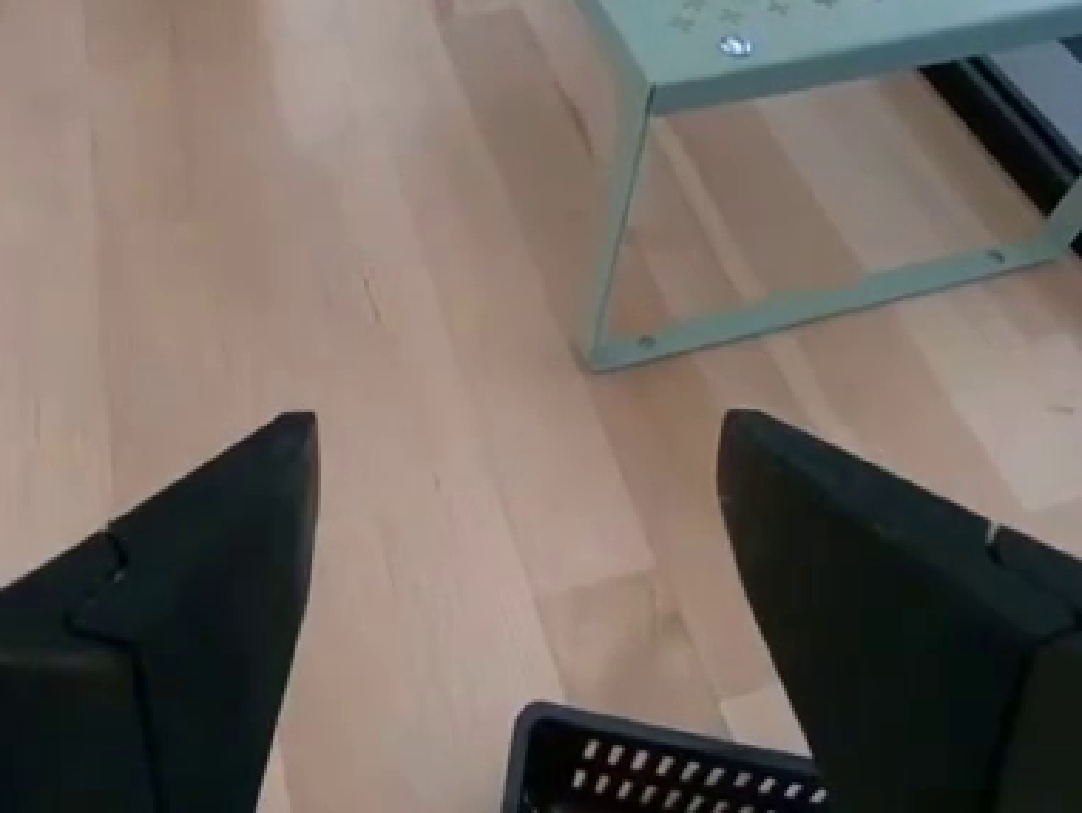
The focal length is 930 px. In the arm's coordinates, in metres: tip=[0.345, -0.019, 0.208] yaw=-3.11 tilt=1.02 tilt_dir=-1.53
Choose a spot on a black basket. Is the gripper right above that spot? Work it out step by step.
Black basket: pixel (597, 760)
Going straight down, the gripper lands at: (494, 761)
Gap right in the picture ≈ 0.030 m
Gap up in the picture ≈ 0.004 m
Picture right, in the arm's axes = (cos(yaw), sin(yaw)) = (cos(-3.11), sin(-3.11)) = (-1.000, -0.032)
Picture up, in the arm's axes = (-sin(yaw), cos(yaw)) = (0.032, -1.000)
Move = gap right * picture right + gap up * picture up = 0.030 * (-1.000, -0.032) + 0.004 * (0.032, -1.000) = (-0.030, -0.005) m
Target = tip + move = (0.345, -0.019) + (-0.030, -0.005) = (0.315, -0.024) m
Distance to move = sqrt((-0.030)^2 + (-0.005)^2) = 0.030 m
Lined up (within 0.02 m)? 0.030 >= 0.02, so no
